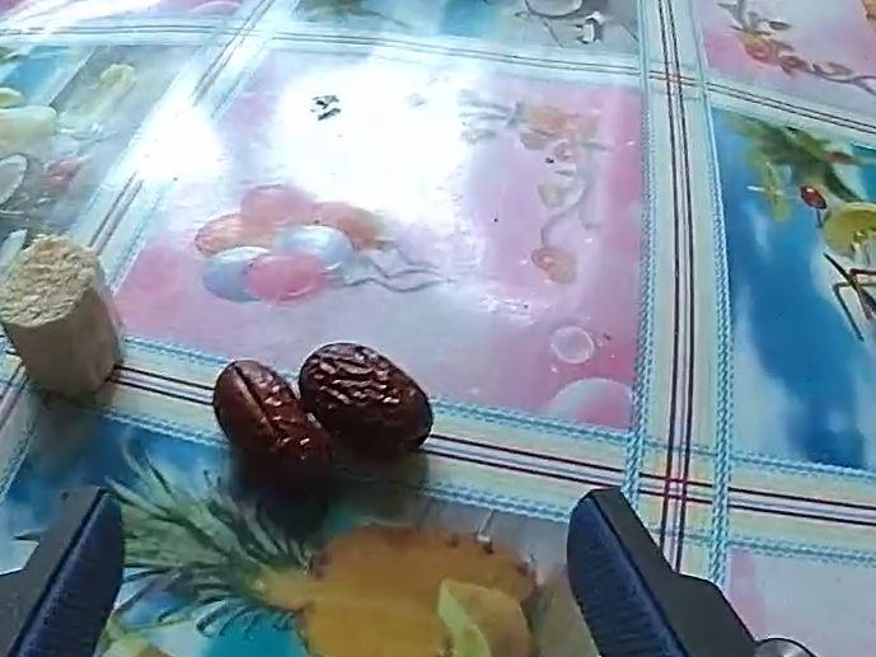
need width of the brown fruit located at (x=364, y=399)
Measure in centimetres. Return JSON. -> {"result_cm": 1.9}
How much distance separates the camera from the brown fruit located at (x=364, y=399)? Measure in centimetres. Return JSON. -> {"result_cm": 15.1}
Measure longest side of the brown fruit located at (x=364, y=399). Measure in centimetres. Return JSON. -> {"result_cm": 2.8}
